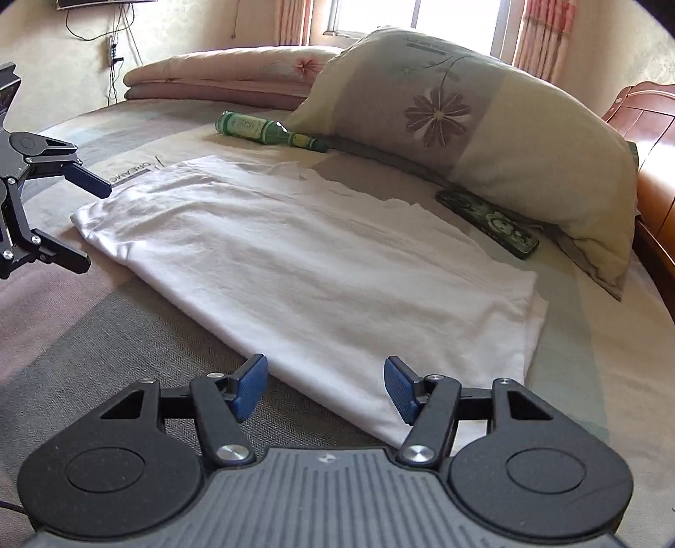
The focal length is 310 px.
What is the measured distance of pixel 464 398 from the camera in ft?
0.284

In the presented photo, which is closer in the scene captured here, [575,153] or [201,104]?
[575,153]

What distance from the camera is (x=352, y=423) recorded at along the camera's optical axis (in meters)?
0.166

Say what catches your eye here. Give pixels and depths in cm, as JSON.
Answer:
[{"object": "folded quilt", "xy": [220, 80], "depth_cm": 82.6}]

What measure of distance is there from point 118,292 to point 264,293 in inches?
4.90

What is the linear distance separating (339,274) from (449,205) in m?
0.251

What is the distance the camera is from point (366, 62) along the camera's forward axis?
0.456m

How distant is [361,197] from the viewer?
0.380 metres

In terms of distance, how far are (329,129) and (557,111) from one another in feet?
1.341

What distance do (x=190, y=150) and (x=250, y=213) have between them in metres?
0.291

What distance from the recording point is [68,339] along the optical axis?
0.173m

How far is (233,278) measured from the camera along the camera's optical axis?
9.31 inches

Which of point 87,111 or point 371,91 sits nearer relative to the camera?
point 371,91

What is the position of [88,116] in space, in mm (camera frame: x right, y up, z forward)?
(-915, 665, 804)

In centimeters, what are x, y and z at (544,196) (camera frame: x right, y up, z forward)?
(31.9, 13.6, 36.5)

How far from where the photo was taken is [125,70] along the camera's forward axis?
1326mm

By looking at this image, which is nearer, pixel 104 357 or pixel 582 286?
pixel 104 357

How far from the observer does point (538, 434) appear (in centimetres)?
5.4
